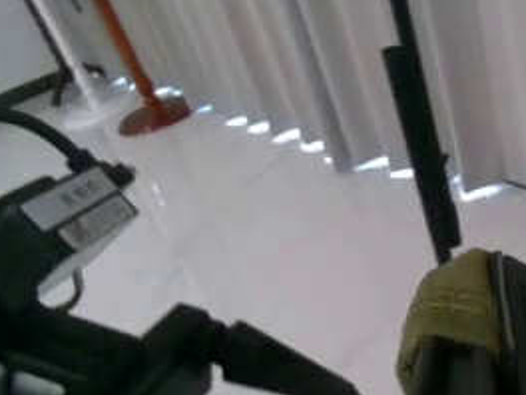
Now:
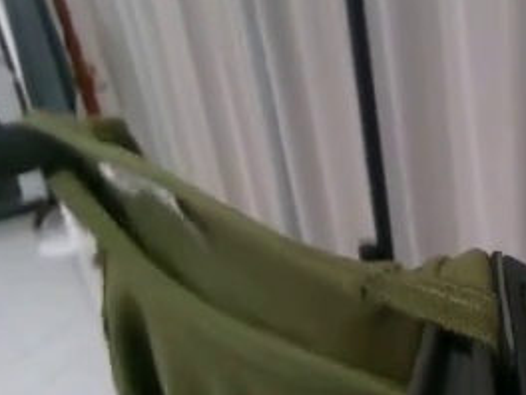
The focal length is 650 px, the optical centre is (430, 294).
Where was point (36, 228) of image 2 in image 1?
[56, 105]
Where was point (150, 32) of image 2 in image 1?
out of view
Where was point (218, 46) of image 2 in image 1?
out of view
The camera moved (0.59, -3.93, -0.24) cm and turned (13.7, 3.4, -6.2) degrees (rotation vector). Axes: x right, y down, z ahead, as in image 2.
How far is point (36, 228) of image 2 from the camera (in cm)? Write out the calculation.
In image 1: (56, 105)
Lens distortion: small
Corrected for the turn = (56, 105) rotated by (-13.7, -3.4, 6.2) degrees = (36, 221)
Disparity in y = 221 - 228 = -7 px, too small to triangulate
Depth ≈ 381.4 cm
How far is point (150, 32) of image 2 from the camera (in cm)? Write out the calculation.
In image 1: out of view, so can't triangulate
Depth ≈ 240.9 cm
